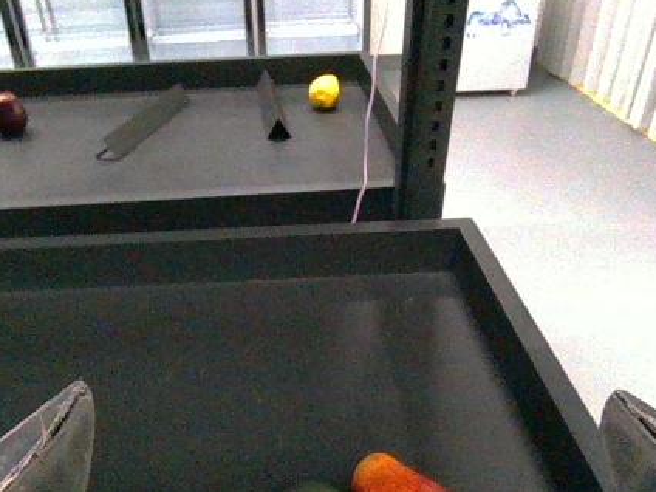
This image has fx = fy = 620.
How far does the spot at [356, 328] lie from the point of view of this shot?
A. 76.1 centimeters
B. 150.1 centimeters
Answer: A
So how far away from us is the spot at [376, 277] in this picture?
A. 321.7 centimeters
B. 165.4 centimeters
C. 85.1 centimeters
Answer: C
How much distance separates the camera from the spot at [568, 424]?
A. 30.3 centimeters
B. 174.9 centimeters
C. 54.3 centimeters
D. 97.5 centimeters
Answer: C
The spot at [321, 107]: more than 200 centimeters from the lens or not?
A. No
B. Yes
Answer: A
